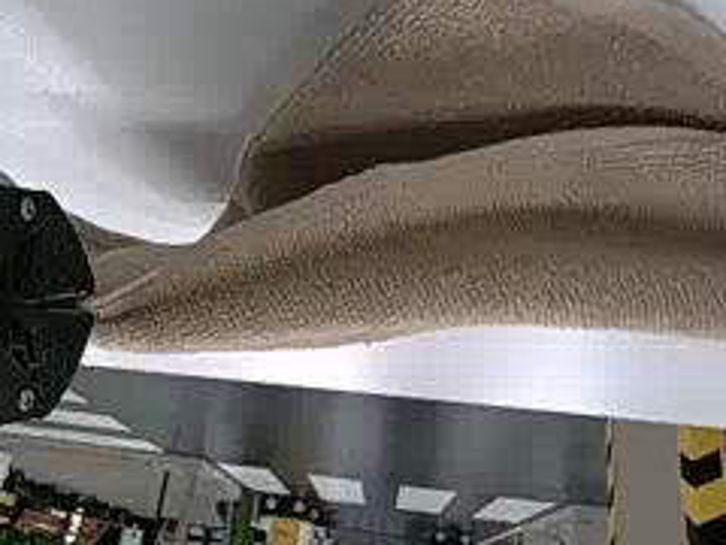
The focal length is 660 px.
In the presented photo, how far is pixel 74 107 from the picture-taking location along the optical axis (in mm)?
243

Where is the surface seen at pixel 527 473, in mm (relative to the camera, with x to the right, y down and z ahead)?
(1260, 1556, 5109)

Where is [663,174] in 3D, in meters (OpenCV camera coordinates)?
(0.101, -0.033, 0.230)

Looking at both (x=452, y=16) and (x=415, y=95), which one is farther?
(x=415, y=95)

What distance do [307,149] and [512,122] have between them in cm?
7.5

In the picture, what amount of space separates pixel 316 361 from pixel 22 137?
0.284 meters

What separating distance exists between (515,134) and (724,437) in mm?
2154

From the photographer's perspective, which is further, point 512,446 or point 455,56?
point 512,446

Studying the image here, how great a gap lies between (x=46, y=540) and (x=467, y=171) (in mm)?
11503

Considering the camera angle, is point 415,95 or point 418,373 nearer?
point 415,95

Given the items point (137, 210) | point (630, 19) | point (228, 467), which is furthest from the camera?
point (228, 467)

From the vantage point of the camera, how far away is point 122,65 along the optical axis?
22.0 cm

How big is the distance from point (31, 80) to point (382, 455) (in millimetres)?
5083

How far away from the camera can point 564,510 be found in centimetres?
654.3

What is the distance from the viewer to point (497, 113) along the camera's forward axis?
8.82 inches

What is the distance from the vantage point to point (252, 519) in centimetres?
828.2

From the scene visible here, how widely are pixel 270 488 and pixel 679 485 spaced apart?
6.178m

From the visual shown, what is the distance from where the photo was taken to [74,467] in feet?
25.130

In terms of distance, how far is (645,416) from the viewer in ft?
1.724

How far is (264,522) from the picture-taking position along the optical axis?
323.58 inches

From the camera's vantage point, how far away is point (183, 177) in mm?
280

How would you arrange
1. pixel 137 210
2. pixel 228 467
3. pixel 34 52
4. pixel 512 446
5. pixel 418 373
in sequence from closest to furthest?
1. pixel 34 52
2. pixel 137 210
3. pixel 418 373
4. pixel 512 446
5. pixel 228 467

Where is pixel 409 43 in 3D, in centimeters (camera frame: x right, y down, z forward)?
(1.3, -6.8, 20.0)
